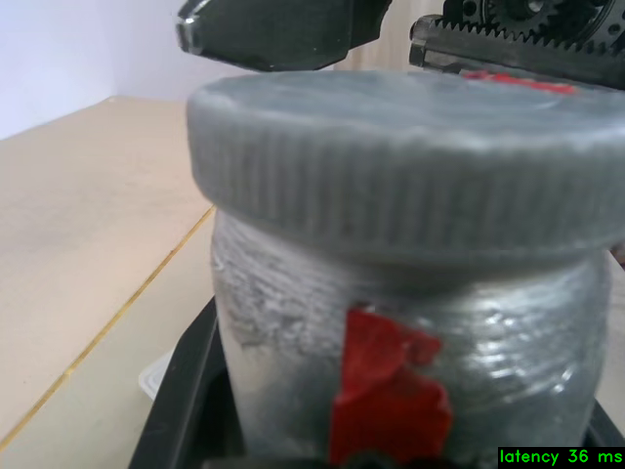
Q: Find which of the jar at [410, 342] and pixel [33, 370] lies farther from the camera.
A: Pixel [33, 370]
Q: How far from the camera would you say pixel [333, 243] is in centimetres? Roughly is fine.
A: ~6 cm
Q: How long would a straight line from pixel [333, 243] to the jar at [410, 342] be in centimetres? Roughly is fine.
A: ~2 cm
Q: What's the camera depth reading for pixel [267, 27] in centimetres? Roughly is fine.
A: ~7 cm
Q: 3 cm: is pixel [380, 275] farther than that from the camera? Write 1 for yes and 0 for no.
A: 1
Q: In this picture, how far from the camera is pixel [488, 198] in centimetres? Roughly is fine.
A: ~5 cm
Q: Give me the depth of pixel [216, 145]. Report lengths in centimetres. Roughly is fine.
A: ~6 cm
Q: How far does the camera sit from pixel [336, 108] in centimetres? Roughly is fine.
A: ~6 cm
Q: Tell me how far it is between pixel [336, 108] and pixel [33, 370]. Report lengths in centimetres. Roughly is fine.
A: ~26 cm
